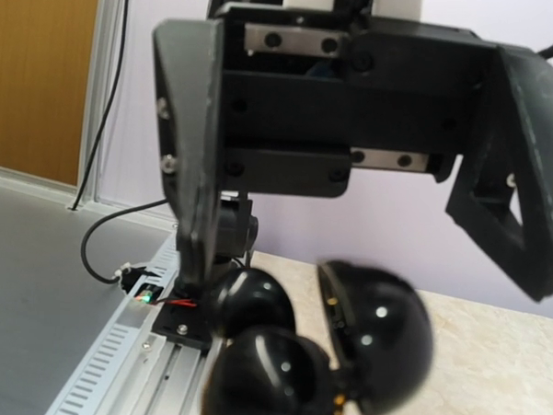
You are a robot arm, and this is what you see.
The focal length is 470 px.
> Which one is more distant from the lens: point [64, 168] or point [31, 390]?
point [64, 168]
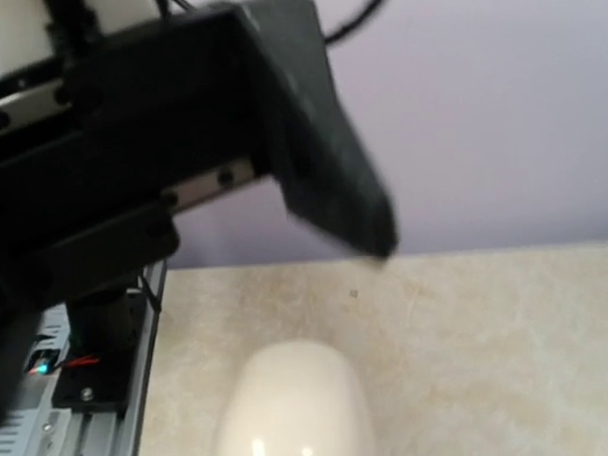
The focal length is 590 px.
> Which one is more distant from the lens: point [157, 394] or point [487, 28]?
point [487, 28]
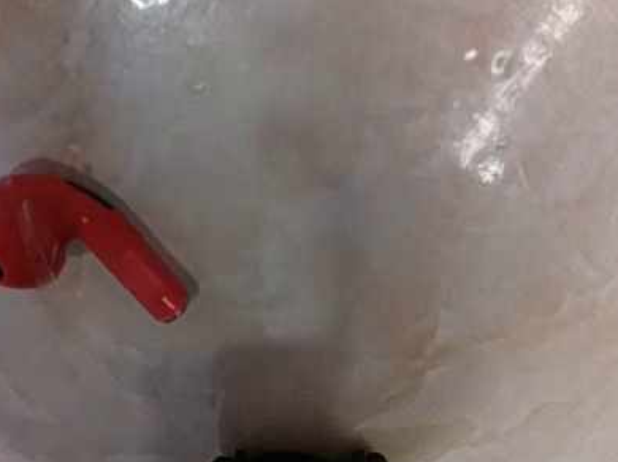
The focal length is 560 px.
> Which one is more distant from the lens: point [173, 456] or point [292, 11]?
point [173, 456]
